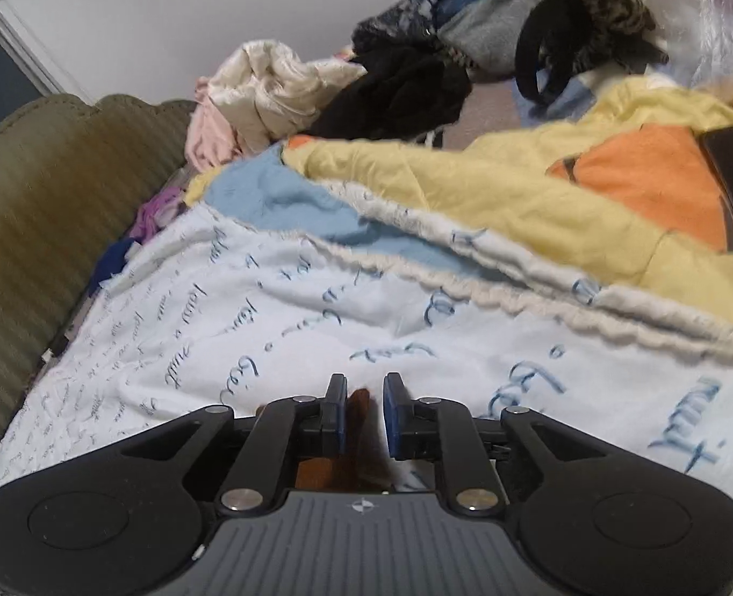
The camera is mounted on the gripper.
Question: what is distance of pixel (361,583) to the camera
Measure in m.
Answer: 0.041

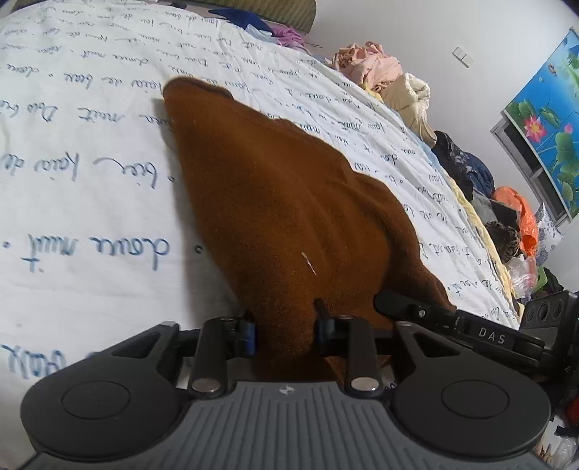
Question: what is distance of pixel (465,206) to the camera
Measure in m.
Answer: 0.583

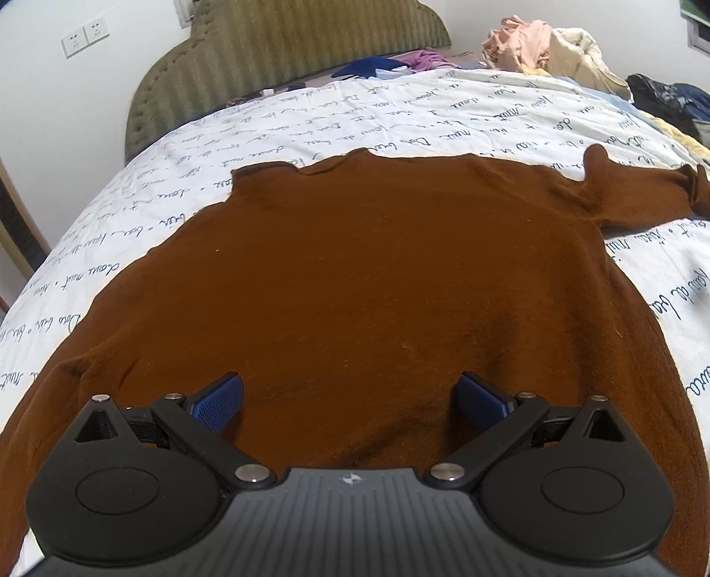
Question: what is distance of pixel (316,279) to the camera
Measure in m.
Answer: 0.223

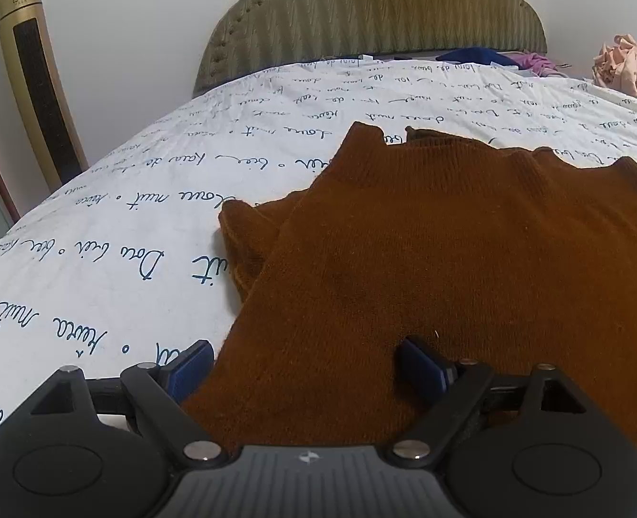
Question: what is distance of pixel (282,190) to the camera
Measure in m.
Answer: 0.267

